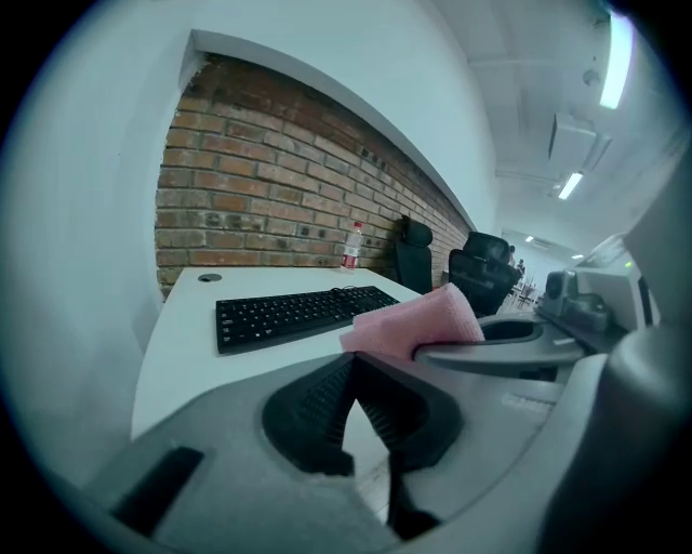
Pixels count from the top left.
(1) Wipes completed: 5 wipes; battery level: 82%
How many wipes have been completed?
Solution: 5 wipes have been completed.
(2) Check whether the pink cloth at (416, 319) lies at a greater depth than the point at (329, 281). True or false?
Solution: False
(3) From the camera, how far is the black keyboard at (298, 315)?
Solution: About 292mm
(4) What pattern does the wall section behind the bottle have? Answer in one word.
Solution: Brick
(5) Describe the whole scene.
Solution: A gripper is holding a pink cloth over a white desk with a black keyboard and a bottle on it. Behind the desk is a brick wall section framed by white walls, with black office chairs to the side. The room stretches back on the right under bright ceiling lights.
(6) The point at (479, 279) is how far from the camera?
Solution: About 958mm
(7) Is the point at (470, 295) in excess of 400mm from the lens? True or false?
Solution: True
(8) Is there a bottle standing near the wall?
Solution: Yes, there is.
